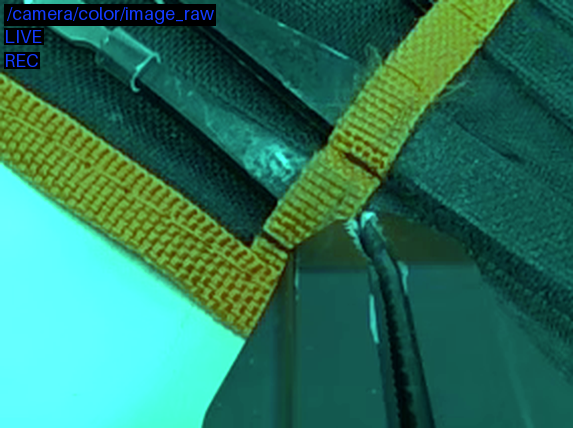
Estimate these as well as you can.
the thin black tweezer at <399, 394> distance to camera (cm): 6.7
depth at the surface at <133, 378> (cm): 10.3
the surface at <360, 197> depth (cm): 10.9
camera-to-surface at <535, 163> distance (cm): 11.8
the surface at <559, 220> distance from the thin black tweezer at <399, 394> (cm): 5.8
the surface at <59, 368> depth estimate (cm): 10.2
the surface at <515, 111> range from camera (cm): 12.2
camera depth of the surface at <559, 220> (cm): 11.4
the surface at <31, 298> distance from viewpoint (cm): 10.4
